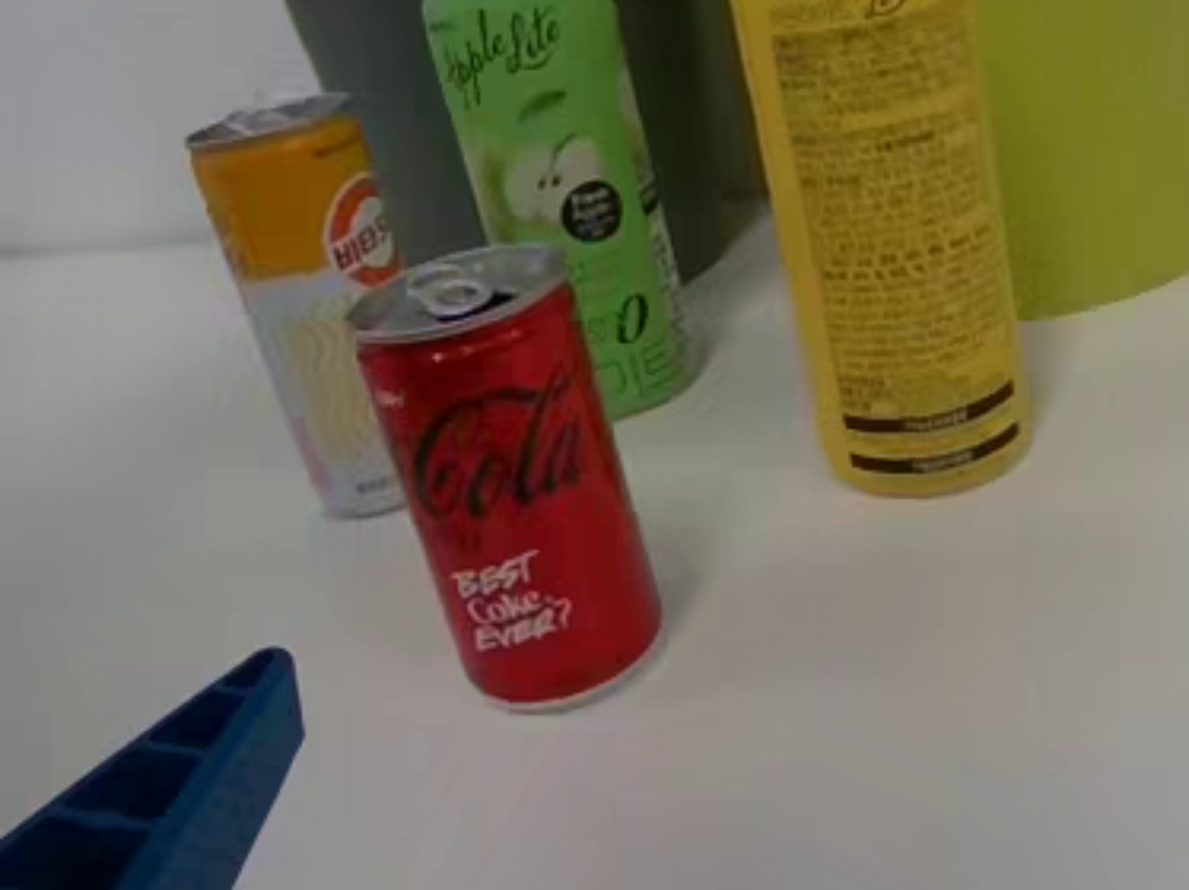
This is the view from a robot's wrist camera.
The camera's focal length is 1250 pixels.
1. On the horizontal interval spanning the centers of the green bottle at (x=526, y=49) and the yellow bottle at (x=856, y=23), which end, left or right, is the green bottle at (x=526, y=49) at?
Left
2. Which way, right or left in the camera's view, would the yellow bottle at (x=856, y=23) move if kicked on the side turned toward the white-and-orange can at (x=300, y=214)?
Right
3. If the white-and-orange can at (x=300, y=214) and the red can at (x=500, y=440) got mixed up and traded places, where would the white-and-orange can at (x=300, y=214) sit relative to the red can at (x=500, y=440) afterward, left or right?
Right
